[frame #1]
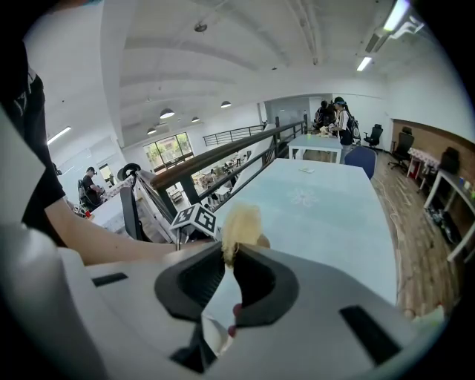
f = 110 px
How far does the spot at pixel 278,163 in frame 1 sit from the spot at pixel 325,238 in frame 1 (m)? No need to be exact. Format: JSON {"estimate_m": 0.8}
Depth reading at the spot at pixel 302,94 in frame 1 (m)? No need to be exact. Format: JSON {"estimate_m": 3.5}
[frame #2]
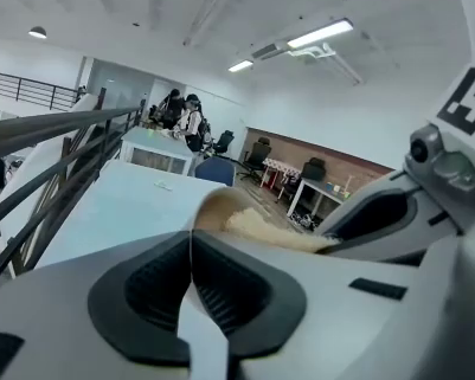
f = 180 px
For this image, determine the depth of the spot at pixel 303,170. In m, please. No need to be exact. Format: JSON {"estimate_m": 3.8}
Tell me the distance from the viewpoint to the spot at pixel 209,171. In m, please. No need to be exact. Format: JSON {"estimate_m": 1.8}
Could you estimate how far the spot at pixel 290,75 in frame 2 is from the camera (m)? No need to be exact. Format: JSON {"estimate_m": 4.4}
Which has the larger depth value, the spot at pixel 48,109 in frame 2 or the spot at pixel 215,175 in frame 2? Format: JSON {"estimate": "spot at pixel 48,109 in frame 2"}
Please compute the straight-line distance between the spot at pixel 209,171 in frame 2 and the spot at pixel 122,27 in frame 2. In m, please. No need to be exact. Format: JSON {"estimate_m": 5.3}
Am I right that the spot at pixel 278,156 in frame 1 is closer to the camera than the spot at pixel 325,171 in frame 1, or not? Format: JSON {"estimate": false}
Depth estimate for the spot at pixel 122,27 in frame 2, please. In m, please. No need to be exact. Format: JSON {"estimate_m": 3.0}
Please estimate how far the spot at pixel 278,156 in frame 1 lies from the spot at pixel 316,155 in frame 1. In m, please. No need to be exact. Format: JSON {"estimate_m": 2.3}
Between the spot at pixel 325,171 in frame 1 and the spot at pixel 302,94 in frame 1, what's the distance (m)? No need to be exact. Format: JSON {"estimate_m": 5.3}
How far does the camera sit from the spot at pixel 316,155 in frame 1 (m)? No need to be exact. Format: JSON {"estimate_m": 2.8}
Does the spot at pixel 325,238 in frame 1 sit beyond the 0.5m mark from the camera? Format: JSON {"estimate": false}
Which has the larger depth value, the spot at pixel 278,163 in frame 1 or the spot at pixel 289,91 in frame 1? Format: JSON {"estimate": "spot at pixel 289,91 in frame 1"}
